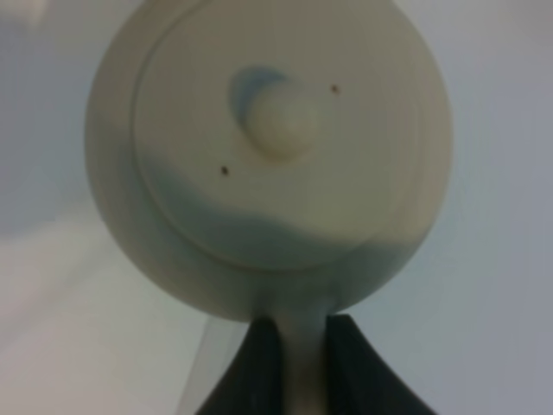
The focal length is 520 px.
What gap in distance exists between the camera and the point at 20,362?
0.243 m

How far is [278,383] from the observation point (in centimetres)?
9.9

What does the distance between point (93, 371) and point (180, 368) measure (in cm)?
9.2

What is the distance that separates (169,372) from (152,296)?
0.276 feet

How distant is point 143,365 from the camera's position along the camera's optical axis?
32.0 cm

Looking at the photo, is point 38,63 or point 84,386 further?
point 84,386

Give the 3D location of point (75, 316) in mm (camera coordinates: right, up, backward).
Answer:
(-98, -52, -258)

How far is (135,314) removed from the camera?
0.289 metres

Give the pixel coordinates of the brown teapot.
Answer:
(269,156)

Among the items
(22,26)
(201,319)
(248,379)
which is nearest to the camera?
(248,379)

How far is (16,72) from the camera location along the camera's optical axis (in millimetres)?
183

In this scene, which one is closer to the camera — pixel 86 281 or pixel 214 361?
pixel 86 281

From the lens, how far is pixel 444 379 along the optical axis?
34.3 cm

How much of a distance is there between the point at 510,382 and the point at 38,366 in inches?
10.92

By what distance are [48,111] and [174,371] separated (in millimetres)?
218

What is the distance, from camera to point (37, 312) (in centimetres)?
24.2

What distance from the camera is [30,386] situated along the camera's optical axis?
25.1cm

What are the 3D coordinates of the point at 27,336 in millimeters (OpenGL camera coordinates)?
(-114, -59, -242)
